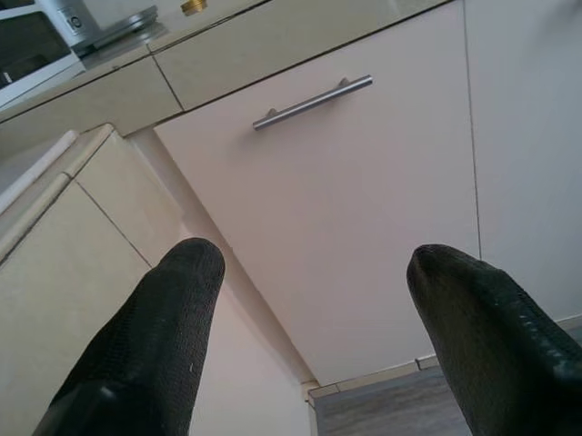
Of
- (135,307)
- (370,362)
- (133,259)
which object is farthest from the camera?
(370,362)

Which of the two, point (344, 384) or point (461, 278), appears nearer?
point (461, 278)

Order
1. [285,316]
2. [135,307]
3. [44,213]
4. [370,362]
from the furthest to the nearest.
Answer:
[370,362] > [285,316] > [44,213] > [135,307]

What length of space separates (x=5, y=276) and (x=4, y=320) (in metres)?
0.03

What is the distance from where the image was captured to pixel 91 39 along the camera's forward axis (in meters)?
0.79

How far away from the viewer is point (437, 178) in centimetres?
55.0

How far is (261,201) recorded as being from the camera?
0.54 meters

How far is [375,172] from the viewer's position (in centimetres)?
52.9

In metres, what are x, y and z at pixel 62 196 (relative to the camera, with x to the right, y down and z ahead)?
(-0.210, -0.021, 0.334)

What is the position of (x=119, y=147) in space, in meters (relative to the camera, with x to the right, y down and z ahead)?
(-0.211, -0.087, 0.445)

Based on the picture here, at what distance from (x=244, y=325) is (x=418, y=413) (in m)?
0.47

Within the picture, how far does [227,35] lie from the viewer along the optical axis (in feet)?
1.32

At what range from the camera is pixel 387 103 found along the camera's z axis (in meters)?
0.47

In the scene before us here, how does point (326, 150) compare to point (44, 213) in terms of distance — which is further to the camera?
point (326, 150)

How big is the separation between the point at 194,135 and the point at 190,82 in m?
0.07

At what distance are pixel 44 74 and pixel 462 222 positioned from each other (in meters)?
0.76

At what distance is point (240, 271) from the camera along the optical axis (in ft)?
2.07

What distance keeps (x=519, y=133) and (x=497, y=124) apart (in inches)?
1.58

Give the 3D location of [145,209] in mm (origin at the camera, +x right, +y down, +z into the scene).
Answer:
(-182, -12, 453)

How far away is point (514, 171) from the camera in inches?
21.94

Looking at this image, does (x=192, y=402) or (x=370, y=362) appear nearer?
(x=192, y=402)

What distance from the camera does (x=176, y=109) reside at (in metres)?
0.45

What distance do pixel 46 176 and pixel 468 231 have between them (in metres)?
0.60
